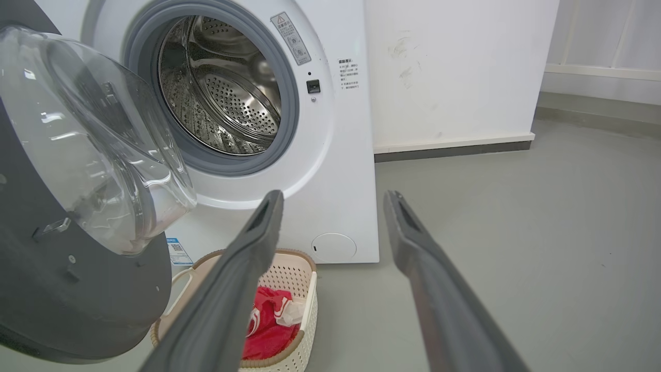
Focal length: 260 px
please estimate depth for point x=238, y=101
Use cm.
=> 87.3
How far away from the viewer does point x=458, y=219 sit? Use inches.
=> 31.7
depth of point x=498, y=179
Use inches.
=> 37.1
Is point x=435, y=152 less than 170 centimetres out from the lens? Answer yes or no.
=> Yes
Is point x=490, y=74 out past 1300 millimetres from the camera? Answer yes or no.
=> No
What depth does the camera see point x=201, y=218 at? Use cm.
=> 64.1
